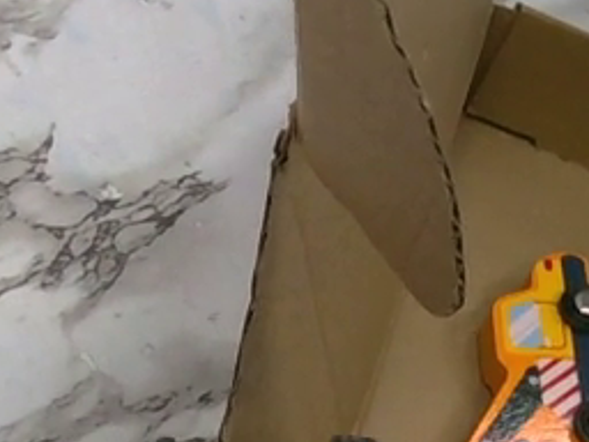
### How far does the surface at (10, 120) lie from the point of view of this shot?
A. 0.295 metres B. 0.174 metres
A. 0.295 metres

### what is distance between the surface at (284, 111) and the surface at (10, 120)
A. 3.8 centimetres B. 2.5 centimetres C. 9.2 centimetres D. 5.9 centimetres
C. 9.2 centimetres

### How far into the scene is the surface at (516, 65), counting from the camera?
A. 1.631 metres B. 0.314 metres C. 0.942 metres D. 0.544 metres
B. 0.314 metres

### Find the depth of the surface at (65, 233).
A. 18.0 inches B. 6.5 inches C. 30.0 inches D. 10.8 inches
D. 10.8 inches

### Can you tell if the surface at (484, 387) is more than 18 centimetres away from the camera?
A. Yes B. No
A. Yes

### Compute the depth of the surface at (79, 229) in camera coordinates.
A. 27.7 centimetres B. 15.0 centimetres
A. 27.7 centimetres

